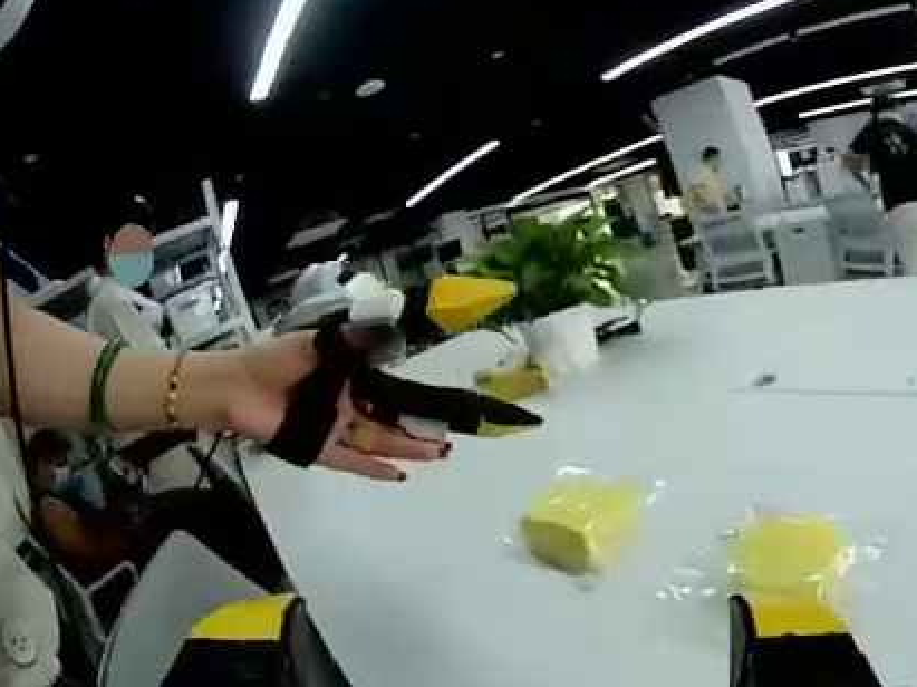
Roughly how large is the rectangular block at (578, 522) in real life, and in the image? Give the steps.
Real span ≈ 8.7 cm
Edges: (556, 567), (599, 481)
Span in the image = √((599 − 556)² + (567 − 481)²) = 96 px
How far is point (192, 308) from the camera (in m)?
1.991
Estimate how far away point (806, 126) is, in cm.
485.5
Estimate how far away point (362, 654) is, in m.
0.352
